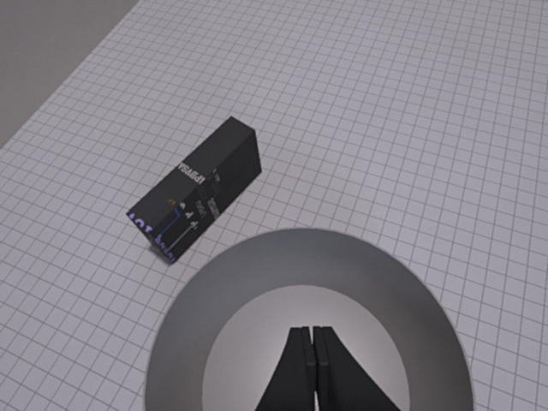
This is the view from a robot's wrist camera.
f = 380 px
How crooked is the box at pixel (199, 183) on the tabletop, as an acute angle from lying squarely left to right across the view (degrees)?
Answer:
51
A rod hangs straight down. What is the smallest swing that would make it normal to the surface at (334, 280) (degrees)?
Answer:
74
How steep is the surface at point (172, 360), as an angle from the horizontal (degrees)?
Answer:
84
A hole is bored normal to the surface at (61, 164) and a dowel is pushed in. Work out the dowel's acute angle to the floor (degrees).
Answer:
90
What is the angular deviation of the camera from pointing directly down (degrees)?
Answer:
30
